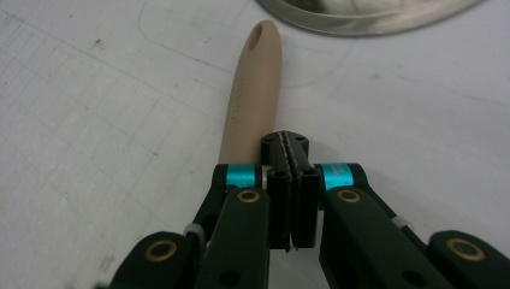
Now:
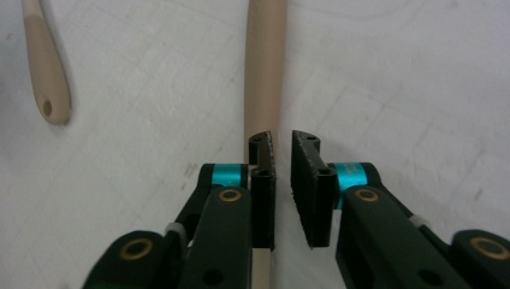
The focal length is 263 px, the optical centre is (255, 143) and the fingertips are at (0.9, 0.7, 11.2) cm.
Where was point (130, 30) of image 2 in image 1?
[52, 90]
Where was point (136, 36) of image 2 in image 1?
[58, 98]
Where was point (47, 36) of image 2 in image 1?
out of view
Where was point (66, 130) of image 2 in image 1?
out of view
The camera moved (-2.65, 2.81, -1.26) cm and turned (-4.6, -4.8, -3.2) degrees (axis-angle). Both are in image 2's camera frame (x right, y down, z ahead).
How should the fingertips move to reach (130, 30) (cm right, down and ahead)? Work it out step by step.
Same point in image 1: (52, 90)
Lens distortion: small
Without the rotation = (52, 90) rotated by (4.6, 4.8, 3.2) degrees = (85, 61)
Disparity in x = 85 − 130 = -45 px
Pixels from centre = 85 − 255 = -170 px
Depth = (focal length × move right − pixels from centre × move ahead) / disparity = (263 × (-2.65) − (-170) × (-1.26)) / (-45) = (-696.95 − 214.2) / (-45) = -911.15 / (-45) = 20.2 cm
Right of the camera ≈ -9.7 cm
Down from the camera ≈ -8.8 cm
Offset = (right, down, depth) − fingertips = (-9.7, -8.8, 20.2) − (0.9, 0.7, 11.2) = (-10.6, -9.5, 9.0) cm
Between the fingers? no
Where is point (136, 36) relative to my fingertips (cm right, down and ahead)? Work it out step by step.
Same point in image 1: (58, 98)
Lens distortion: small
Without the rotation = (58, 98) rotated by (4.6, 4.8, 3.2) degrees = (91, 69)
Disparity in x = 91 − 136 = -45 px
Pixels from centre = 91 − 255 = -164 px
Depth = (focal length × move right − pixels from centre × move ahead) / disparity = (263 × (-2.65) − (-164) × (-1.26)) / (-45) = (-696.95 − 206.64) / (-45) = -903.59 / (-45) = 20.1 cm
Right of the camera ≈ -9.2 cm
Down from the camera ≈ -8.3 cm
Offset = (right, down, depth) − fingertips = (-9.2, -8.3, 20.1) − (0.9, 0.7, 11.2) = (-10.1, -9.0, 8.9) cm
Between the fingers? no
